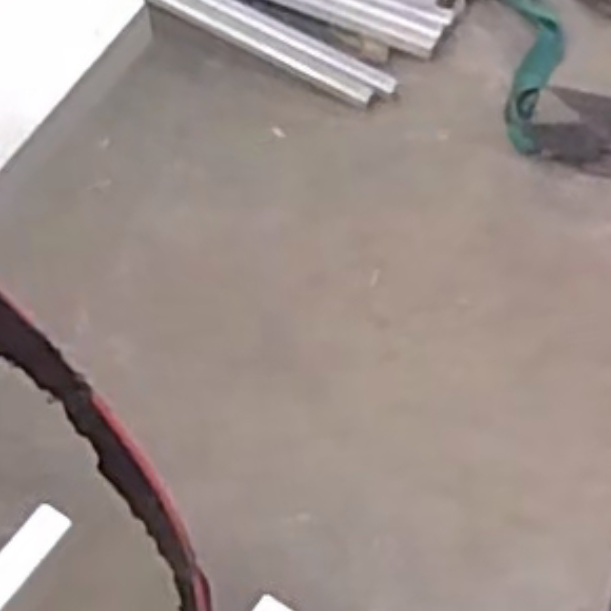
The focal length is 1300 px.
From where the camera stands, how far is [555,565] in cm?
139.0

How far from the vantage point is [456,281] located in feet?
5.312

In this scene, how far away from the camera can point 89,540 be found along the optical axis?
1445mm

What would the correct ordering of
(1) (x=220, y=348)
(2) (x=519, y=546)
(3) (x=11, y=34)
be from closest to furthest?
1. (3) (x=11, y=34)
2. (2) (x=519, y=546)
3. (1) (x=220, y=348)

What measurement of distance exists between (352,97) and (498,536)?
0.645 m

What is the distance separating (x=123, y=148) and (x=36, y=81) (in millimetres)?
598

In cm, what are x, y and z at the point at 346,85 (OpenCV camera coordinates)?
(5.4, -29.2, 175.9)

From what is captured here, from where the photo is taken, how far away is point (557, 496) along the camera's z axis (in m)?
1.447

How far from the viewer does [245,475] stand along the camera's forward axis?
1.477 metres

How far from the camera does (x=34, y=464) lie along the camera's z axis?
1.499m

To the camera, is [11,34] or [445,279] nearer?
[11,34]

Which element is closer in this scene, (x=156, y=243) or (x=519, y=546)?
(x=519, y=546)

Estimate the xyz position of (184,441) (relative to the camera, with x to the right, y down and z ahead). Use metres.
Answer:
(-0.140, 0.157, 1.494)

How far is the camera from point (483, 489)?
4.795 feet

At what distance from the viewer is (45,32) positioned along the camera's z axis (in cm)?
113.3

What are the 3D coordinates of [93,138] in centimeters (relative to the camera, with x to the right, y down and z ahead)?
(-27.6, -21.7, 170.1)

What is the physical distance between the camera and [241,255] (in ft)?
5.397

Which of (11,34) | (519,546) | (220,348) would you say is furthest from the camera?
(220,348)

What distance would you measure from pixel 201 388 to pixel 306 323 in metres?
0.157

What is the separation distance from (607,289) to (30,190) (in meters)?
0.731

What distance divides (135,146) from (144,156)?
0.018 metres

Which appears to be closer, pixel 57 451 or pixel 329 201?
pixel 57 451

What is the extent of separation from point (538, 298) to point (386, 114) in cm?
34.1
